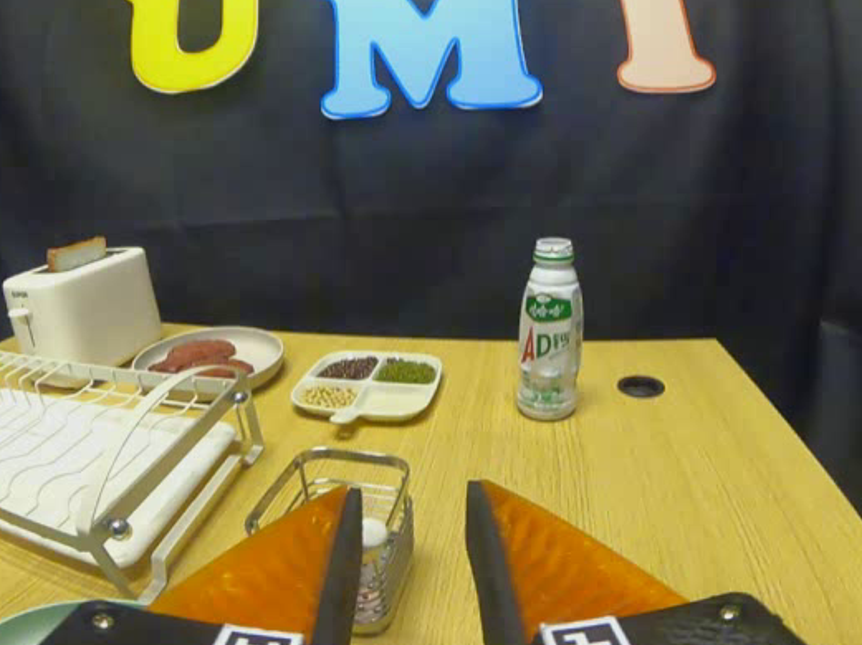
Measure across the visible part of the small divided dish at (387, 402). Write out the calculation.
Real span ≈ 16.1 cm
Edge pixels: (295, 386), (439, 386)
Span in pixels = 439 − 295 = 144 px
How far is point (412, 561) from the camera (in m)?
0.321
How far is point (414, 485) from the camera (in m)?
0.413
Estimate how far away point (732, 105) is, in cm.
70.3
